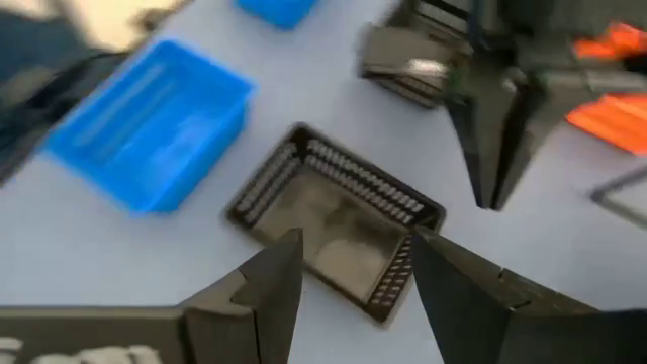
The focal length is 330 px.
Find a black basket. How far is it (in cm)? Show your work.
Location: (374, 207)
Edge pixels: (307, 266), (375, 165)
Span in the image = √((375 − 307)² + (266 − 165)²) = 122 px
Real span ≈ 11.0 cm
Distance = focal length × real span ÷ span in the image = 330 × 11.0 ÷ 122 = 29.8 cm
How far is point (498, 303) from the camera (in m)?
0.060
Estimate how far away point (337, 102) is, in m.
0.372
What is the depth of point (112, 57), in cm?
37.2
